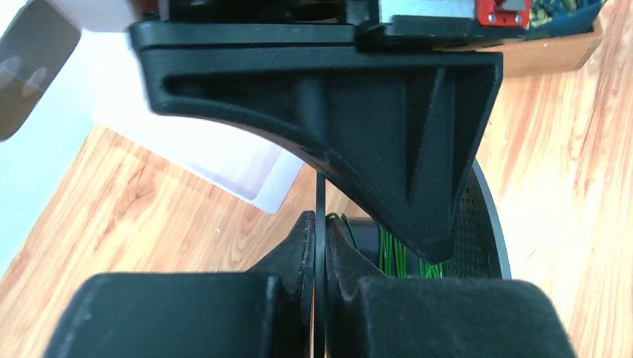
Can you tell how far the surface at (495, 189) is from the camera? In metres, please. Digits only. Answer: 0.324
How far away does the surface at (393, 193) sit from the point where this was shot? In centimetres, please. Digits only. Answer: 11.0
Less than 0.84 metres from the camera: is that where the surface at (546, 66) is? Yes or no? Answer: yes
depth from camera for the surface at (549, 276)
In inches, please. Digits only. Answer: 11.4
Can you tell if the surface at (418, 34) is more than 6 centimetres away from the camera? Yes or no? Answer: yes
